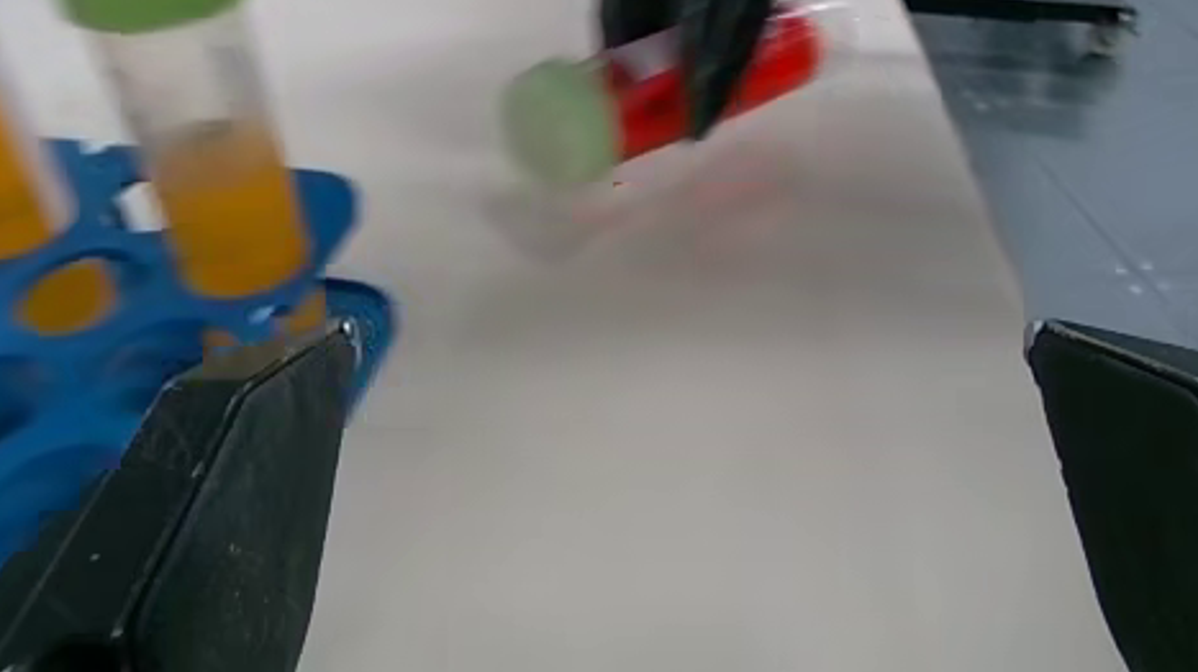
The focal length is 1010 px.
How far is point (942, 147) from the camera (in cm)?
32.5
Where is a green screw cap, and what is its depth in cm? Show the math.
Pixel: (565, 137)
Endpoints: (545, 62), (574, 182)
Span in pixels = sqrt((574 - 545)^2 + (182 - 62)^2) = 123 px
Real span ≈ 3.3 cm
Distance = focal length * real span / span in pixels = 1010 * 3.3 / 123 = 27.1 cm
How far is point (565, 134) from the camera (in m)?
0.267
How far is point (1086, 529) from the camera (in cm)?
9.0
